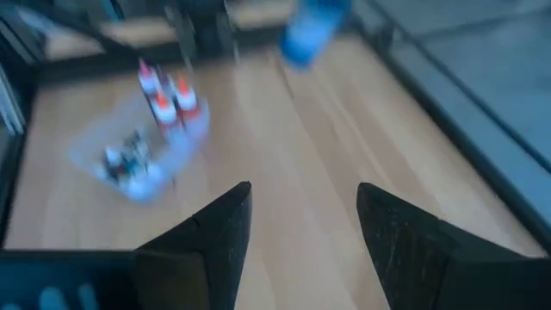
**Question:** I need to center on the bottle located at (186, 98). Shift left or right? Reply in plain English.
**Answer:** The bottle located at (186, 98)? left.

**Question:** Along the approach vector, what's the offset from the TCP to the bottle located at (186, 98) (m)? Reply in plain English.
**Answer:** 0.32 m.

